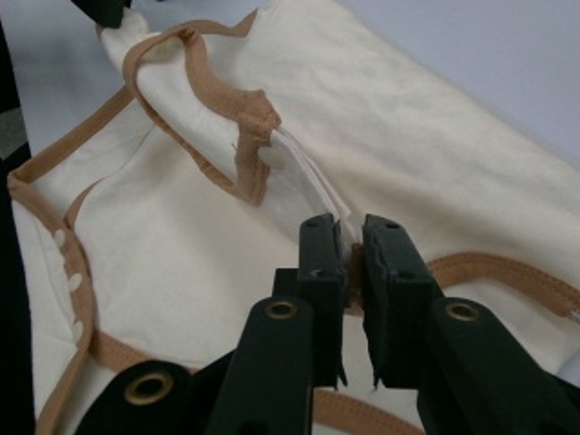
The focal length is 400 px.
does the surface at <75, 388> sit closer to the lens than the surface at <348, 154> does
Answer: yes
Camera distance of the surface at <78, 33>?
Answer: Roughly 34.2 cm from the viewpoint.
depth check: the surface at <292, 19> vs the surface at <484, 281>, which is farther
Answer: The surface at <292, 19>, it's more distant.
